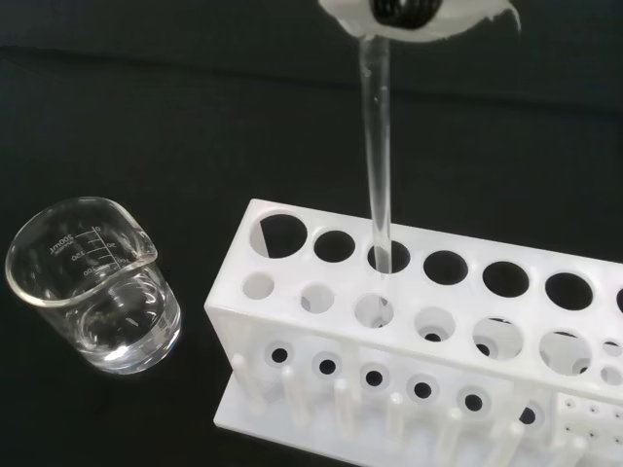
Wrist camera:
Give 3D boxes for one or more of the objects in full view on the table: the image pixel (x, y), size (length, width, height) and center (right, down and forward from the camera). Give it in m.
clear glass beaker: [86, 265], [0.067, 0.066, 0.098], [-0.120, 0.036, 0.350] m

